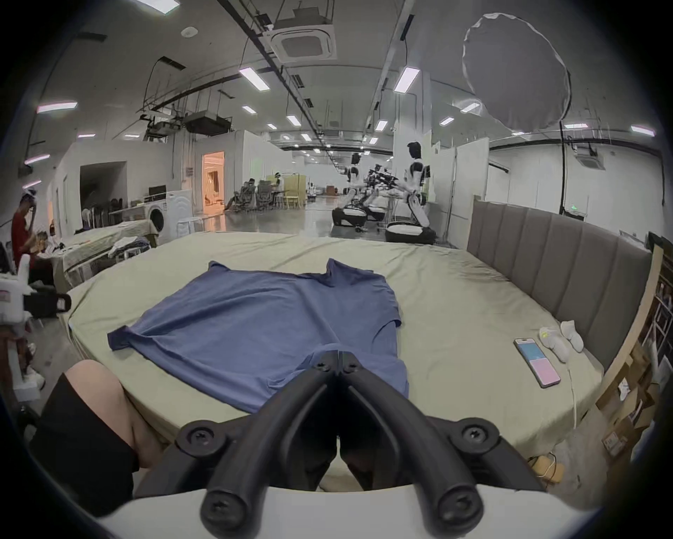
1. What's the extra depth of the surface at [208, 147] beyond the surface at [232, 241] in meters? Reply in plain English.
Just about 4.9 m.
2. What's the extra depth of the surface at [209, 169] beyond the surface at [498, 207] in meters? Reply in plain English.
Just about 5.8 m.
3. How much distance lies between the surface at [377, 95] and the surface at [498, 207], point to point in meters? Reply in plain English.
I'd say 7.2 m.
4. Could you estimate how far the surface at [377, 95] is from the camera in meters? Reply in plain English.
5.1 m.
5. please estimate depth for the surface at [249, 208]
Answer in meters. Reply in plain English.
6.2 m from the camera.
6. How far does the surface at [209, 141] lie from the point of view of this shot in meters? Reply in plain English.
5.8 m.
